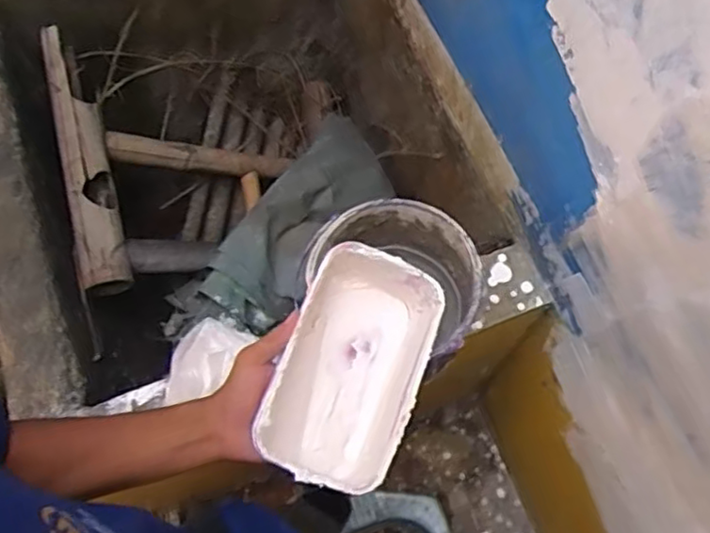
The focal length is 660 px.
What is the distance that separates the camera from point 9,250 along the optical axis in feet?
3.079

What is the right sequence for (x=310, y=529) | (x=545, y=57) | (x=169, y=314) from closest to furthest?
(x=545, y=57), (x=169, y=314), (x=310, y=529)

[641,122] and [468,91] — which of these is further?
[468,91]

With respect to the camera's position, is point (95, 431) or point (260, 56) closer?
point (95, 431)

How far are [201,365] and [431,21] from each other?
56.7 centimetres

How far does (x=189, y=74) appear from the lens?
1416 mm

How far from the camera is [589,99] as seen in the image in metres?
0.607

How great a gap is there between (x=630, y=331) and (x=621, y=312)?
0.85 inches

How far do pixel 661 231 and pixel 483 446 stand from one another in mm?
1024

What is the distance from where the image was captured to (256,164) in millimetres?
1493

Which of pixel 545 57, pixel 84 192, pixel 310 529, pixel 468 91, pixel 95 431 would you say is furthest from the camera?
pixel 310 529

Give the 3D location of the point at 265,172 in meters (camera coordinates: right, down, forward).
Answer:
(-0.201, -0.209, 1.478)

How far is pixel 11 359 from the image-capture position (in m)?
0.885

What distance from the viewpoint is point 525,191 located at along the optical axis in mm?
848

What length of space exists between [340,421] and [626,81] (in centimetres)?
37.5

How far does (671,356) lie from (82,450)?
0.543m

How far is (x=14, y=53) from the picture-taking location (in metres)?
1.218

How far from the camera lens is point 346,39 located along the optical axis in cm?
155.5

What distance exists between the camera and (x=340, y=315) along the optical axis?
602 mm

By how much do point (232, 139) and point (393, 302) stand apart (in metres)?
0.966

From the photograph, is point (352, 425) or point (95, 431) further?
point (352, 425)

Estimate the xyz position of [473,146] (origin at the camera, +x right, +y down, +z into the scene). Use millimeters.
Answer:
(169, -172, 953)

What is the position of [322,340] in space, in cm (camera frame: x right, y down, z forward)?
(-2.9, 6.6, 58.9)
